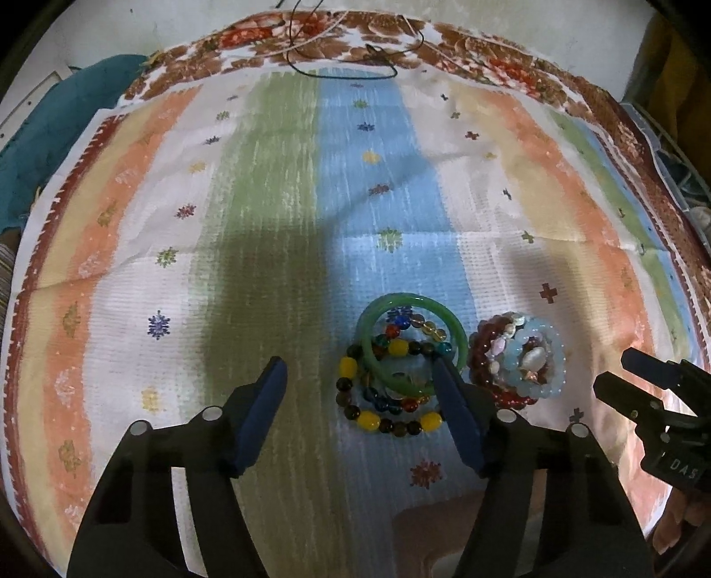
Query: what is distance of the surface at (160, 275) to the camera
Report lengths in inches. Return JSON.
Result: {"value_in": 7.1}
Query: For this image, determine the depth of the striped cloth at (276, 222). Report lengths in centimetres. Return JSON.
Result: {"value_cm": 21.3}
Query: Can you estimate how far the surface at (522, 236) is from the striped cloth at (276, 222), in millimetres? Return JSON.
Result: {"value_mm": 227}
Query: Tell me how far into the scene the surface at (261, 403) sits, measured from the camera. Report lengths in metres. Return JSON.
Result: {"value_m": 0.087}
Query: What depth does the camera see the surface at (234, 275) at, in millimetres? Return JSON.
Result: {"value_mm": 190}
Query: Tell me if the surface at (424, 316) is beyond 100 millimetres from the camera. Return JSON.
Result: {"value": true}
